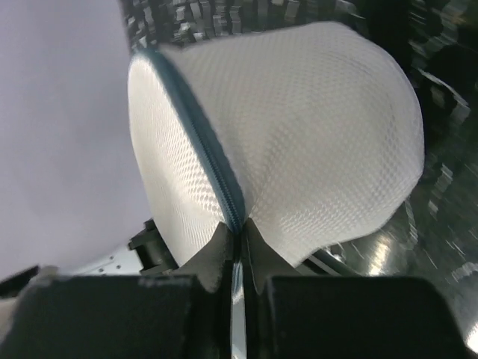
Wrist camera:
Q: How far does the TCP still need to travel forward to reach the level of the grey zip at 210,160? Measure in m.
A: about 0.005 m
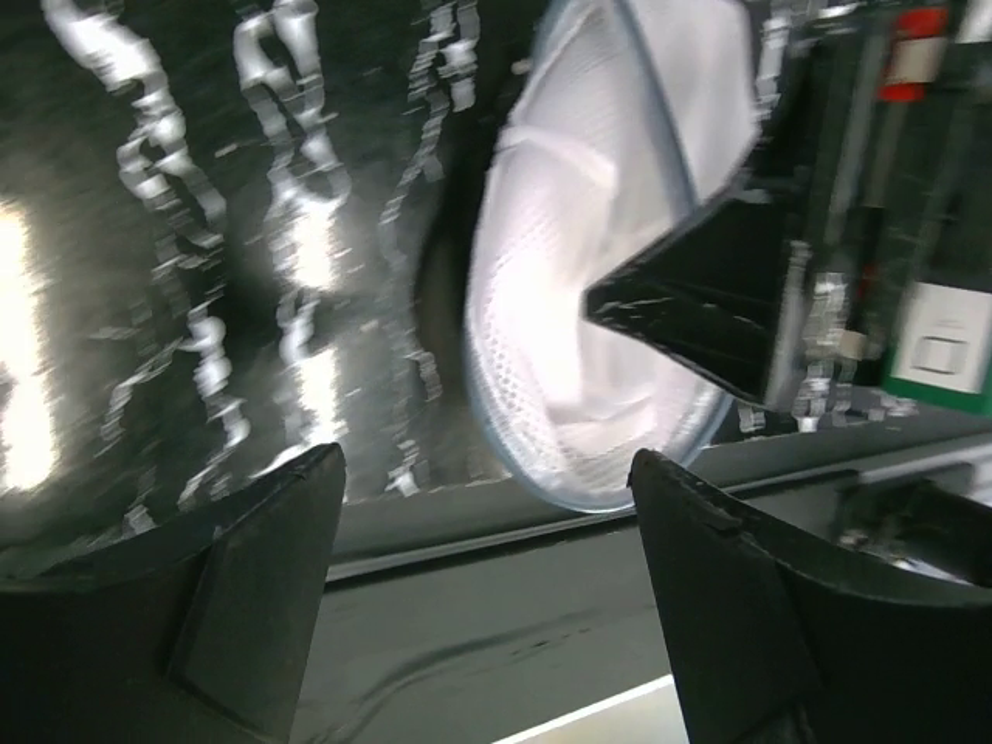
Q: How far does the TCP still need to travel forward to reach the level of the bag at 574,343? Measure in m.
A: about 0.109 m
